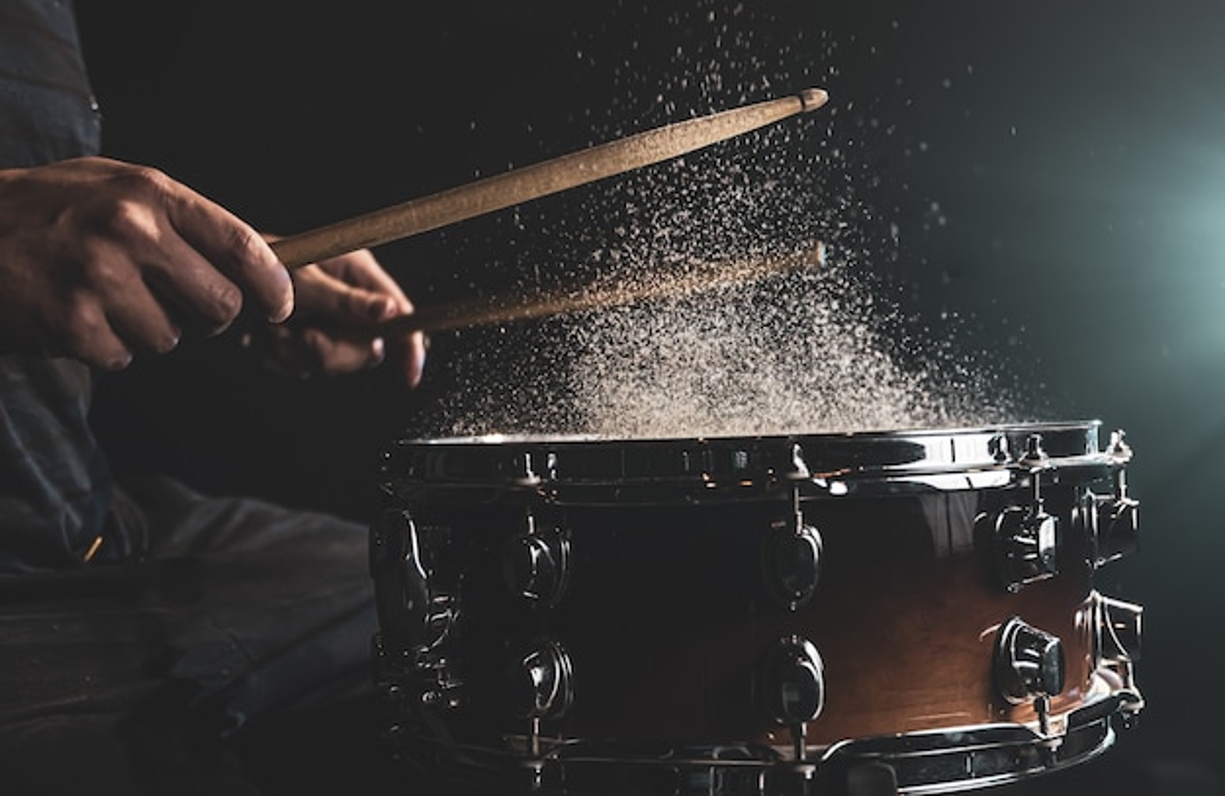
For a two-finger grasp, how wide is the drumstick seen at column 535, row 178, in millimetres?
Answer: Approximately 16 millimetres.
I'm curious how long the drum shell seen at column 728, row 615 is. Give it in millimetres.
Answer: Approximately 341 millimetres.
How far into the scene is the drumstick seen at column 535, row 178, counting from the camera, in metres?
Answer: Approximately 1.067 metres.
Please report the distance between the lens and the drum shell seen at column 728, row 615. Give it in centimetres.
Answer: Approximately 97.5 centimetres.
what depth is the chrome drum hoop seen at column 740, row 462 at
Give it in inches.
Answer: Approximately 38.1 inches.
